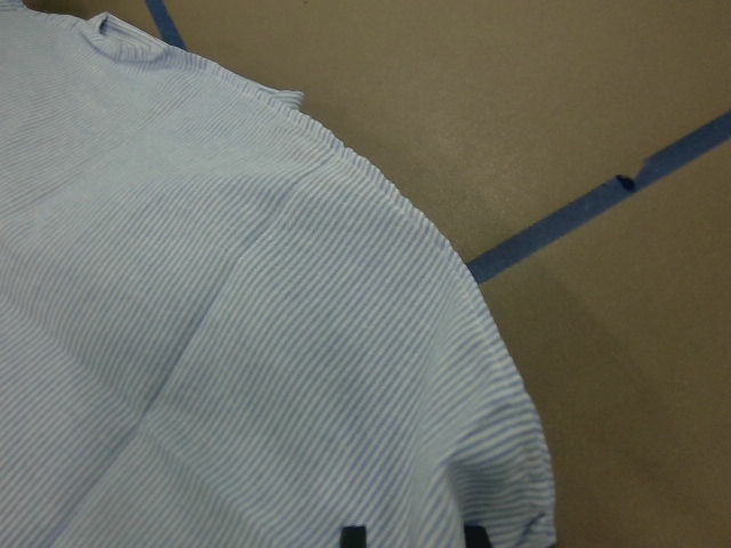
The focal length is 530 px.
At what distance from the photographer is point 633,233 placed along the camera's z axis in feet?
0.608

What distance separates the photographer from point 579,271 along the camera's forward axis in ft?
0.604

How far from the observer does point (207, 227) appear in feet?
0.649

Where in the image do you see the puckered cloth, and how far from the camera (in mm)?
(284,343), 179 mm

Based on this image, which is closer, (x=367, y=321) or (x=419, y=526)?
(x=419, y=526)

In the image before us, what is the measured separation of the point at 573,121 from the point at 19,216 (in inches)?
9.32

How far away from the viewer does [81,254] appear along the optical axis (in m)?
0.208

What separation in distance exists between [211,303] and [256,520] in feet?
0.239

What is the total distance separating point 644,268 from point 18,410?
228 millimetres

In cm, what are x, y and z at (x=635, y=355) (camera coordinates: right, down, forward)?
(8.6, 2.7, 16.8)

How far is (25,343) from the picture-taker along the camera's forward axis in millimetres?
206

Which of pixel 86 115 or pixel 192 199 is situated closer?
pixel 192 199

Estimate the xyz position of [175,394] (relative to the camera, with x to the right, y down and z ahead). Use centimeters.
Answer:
(-6.7, 4.3, 18.5)

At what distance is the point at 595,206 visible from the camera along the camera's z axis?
0.194 meters

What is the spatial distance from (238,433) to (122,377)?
4.9 cm

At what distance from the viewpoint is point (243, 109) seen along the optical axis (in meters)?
0.240

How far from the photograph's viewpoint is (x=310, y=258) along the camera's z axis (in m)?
0.187

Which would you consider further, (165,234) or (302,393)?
(165,234)
